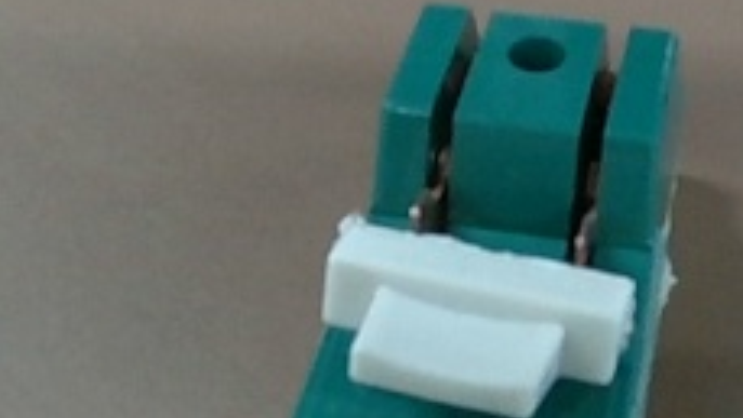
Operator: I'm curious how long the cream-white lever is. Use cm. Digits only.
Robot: 3.7
